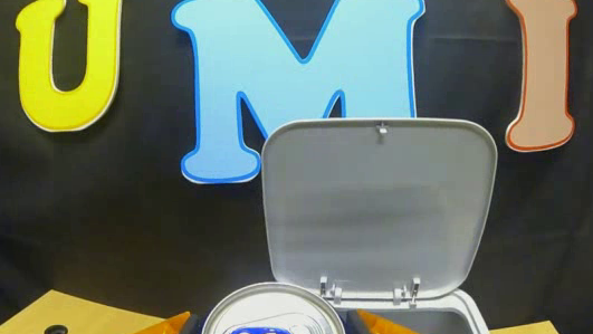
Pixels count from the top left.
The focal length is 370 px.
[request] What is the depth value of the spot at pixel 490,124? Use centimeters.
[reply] roughly 47 cm
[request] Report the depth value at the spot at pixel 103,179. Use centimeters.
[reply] roughly 54 cm
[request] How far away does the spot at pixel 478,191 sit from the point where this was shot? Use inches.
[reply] roughly 10 in
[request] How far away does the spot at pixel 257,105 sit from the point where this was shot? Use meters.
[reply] roughly 0.47 m
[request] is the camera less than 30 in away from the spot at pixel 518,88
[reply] yes
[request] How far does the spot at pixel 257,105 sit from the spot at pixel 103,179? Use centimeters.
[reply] roughly 31 cm
